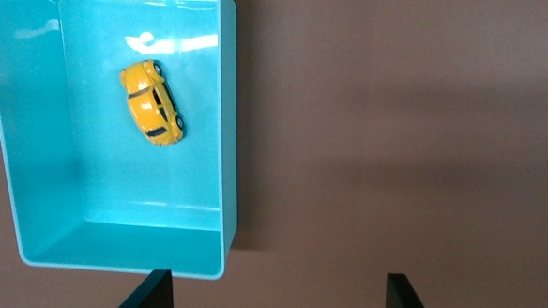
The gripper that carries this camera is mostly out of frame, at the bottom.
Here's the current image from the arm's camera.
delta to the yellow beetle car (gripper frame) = 17 cm to the left, then 10 cm up, then 28 cm forward
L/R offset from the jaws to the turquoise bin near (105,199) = 27 cm to the left
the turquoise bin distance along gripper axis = 34 cm
